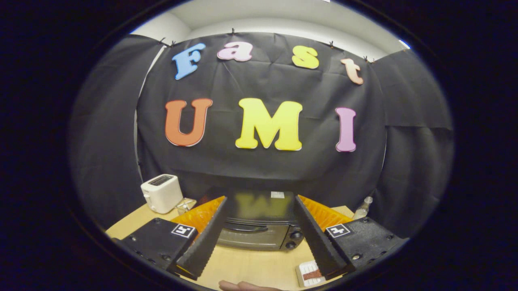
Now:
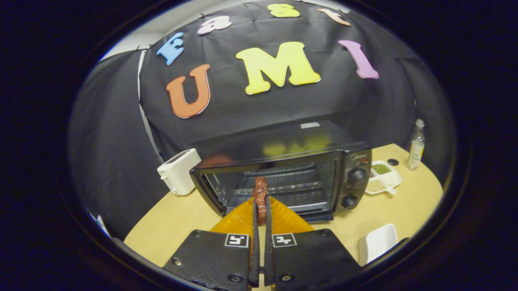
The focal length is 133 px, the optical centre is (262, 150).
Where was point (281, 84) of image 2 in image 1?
[266, 145]
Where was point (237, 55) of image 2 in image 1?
[240, 102]
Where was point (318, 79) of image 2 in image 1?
[299, 148]
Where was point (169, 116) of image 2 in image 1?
[160, 135]
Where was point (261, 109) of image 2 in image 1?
[242, 162]
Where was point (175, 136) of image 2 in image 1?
[160, 156]
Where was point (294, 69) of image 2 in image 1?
[283, 134]
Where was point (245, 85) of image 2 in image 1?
[236, 137]
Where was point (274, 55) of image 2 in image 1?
[271, 114]
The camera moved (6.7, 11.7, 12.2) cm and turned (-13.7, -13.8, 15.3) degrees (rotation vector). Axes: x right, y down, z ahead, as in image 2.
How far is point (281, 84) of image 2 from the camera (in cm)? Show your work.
Match in image 1: (266, 145)
Lens distortion: too large to triangulate
Estimated depth ~ 51.0 cm
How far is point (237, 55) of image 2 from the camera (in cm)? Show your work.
Match in image 1: (240, 102)
Lens distortion: too large to triangulate
Estimated depth ~ 48.6 cm
